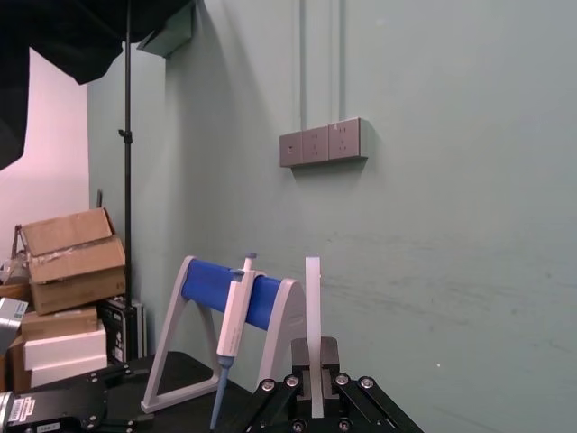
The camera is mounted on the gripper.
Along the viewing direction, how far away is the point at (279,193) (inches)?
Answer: 39.9
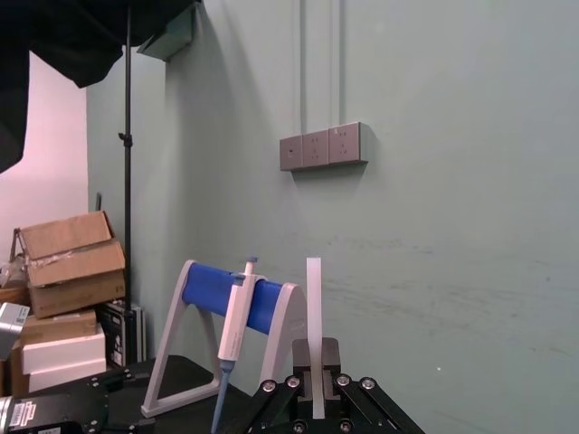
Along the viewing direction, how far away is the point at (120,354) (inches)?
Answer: 63.5
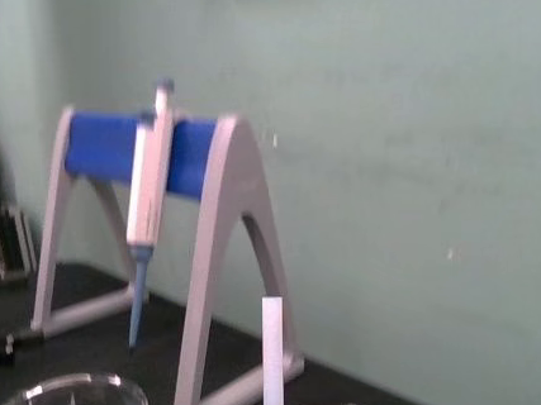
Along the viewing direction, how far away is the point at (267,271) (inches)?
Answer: 18.7
